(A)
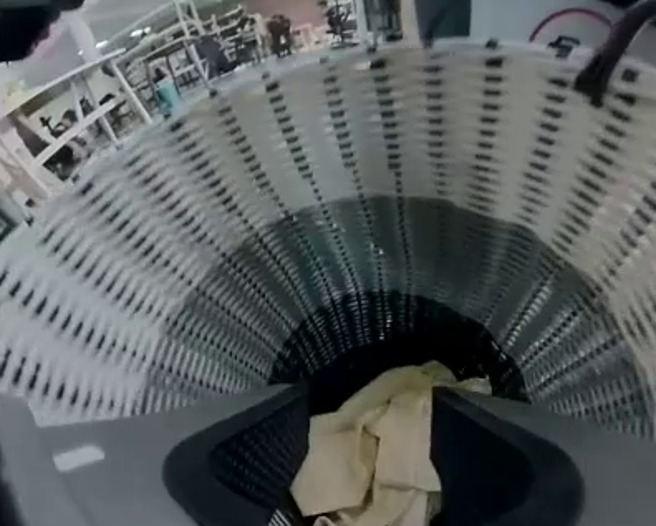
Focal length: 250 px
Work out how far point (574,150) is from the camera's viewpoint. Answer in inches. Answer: 4.0 inches
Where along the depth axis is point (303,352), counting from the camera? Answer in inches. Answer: 14.4 inches
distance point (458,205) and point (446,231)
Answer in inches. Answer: 1.4 inches
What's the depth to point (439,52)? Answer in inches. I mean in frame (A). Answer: 5.0 inches
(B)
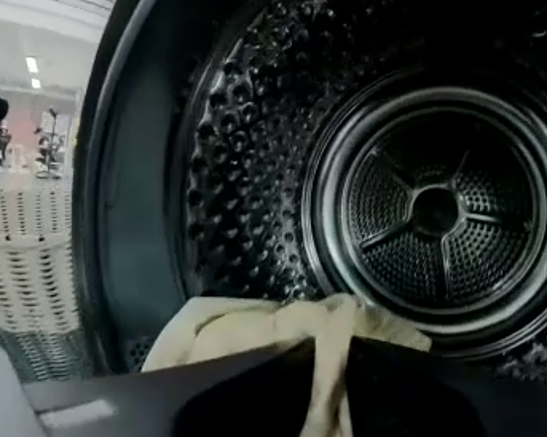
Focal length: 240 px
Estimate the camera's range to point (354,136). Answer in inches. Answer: 17.4 inches
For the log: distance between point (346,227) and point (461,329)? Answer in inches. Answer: 11.8 inches
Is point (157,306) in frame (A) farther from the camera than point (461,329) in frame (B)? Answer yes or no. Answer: no
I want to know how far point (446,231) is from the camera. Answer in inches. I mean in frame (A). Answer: 9.1 inches
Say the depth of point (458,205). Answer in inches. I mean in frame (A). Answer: 8.0 inches
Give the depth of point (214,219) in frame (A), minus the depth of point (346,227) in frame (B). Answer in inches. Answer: -9.5 inches
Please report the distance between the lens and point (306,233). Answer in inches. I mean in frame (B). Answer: 19.5 inches
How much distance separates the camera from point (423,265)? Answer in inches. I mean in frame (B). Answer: 15.3 inches
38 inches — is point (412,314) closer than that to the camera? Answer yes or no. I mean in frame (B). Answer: yes
